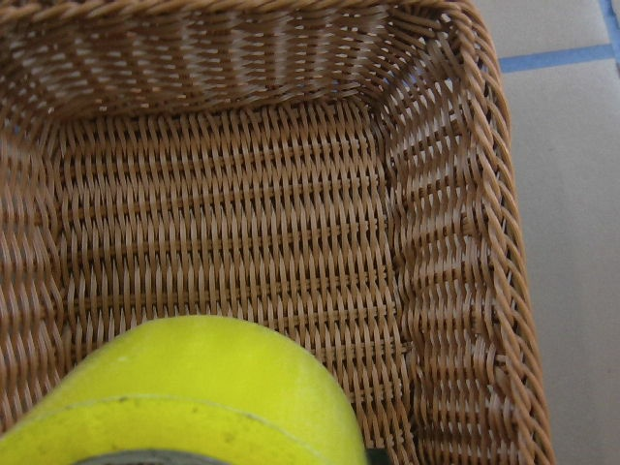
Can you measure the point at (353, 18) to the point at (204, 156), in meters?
0.100 meters
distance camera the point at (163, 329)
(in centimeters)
12.3 centimeters
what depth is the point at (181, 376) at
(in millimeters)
100 millimeters
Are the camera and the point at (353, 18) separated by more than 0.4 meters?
No
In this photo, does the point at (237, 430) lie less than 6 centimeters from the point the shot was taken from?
No
